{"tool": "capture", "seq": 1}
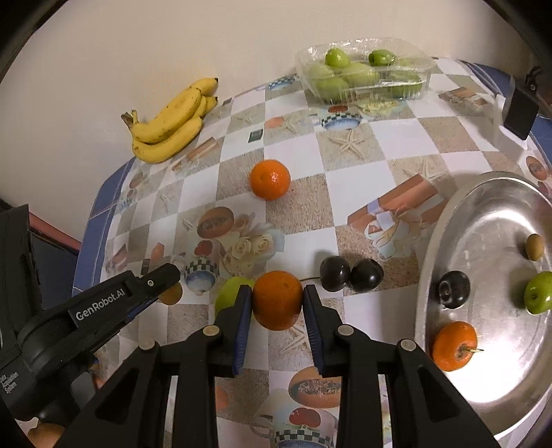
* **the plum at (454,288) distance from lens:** 10.7 centimetres
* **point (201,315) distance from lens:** 20.4 centimetres
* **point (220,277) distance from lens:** 21.1 centimetres
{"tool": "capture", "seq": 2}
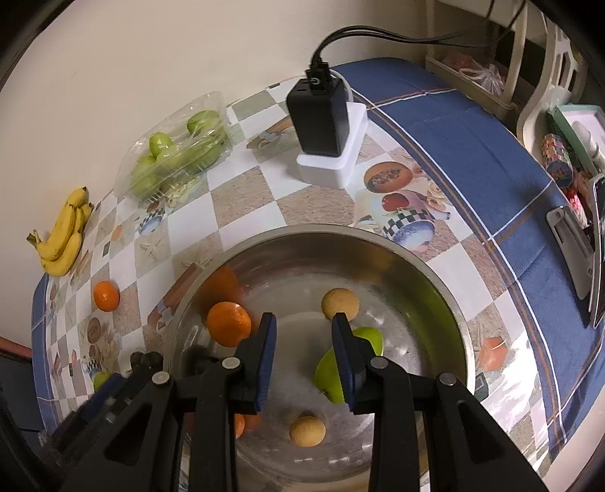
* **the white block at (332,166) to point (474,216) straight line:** 14.8 centimetres
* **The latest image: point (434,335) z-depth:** 14.4 centimetres
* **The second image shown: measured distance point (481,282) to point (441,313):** 6.5 centimetres
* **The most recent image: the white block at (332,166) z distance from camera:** 19.7 centimetres
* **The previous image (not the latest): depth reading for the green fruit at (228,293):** 16.2 centimetres
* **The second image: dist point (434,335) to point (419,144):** 20.8 centimetres
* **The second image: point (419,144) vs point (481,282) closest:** Point (481,282)
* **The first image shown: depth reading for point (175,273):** 16.1 centimetres
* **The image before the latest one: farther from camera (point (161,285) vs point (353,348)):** Point (161,285)
